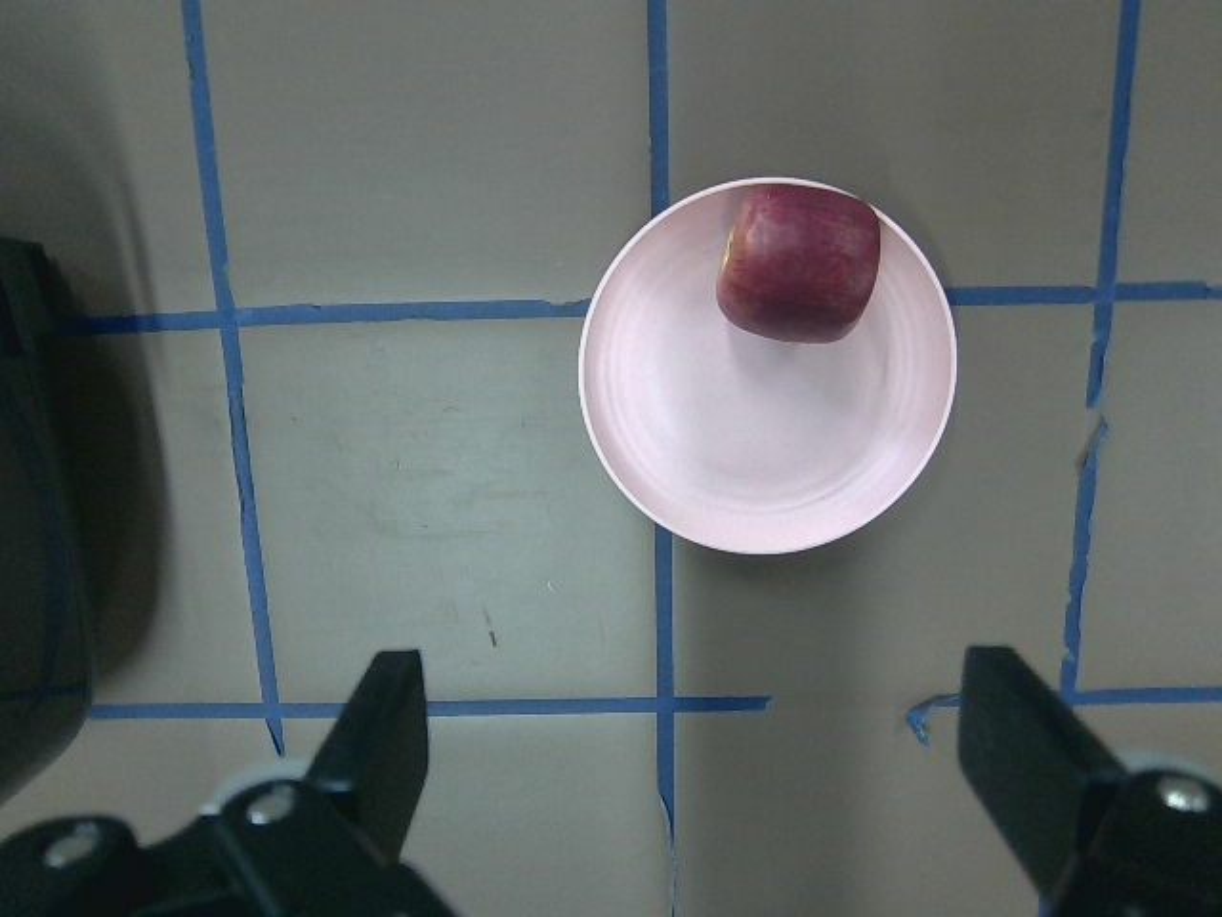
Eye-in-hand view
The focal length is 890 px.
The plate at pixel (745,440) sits 19.5 inches from the camera.
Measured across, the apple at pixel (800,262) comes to 2.8 inches.
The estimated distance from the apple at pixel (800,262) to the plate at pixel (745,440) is 4.8 inches.
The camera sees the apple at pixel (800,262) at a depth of 15.8 inches.
